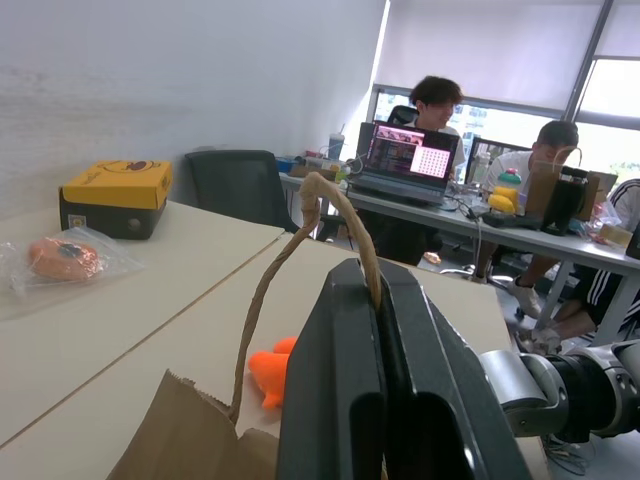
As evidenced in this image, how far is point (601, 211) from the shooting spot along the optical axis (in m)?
1.29

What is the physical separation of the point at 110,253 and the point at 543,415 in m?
0.58

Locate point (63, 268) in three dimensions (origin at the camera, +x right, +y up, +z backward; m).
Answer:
(-0.337, -0.035, -0.519)

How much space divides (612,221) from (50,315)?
4.918 ft

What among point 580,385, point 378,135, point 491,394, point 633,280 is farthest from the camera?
point 378,135

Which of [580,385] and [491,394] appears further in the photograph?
[580,385]

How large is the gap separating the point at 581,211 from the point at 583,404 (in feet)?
3.81

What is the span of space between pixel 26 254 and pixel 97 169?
0.33 metres

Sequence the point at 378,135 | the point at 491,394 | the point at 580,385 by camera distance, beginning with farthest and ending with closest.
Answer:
1. the point at 378,135
2. the point at 580,385
3. the point at 491,394

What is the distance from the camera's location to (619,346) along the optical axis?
0.34 meters

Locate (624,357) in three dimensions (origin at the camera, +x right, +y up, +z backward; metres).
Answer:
(0.256, -0.097, -0.327)

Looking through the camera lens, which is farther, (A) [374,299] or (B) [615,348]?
(B) [615,348]

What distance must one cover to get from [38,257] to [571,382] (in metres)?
0.60

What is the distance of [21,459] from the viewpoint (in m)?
0.28

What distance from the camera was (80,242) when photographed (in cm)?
55.7

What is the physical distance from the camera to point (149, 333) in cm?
44.8

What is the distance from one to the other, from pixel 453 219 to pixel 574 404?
1.01 metres

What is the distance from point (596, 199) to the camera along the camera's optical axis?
1246 millimetres

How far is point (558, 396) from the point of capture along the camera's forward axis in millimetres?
292

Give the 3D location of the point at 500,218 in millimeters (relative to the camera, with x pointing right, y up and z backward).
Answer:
(567, 74, -1224)

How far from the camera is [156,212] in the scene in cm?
75.8

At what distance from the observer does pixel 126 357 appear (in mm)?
404
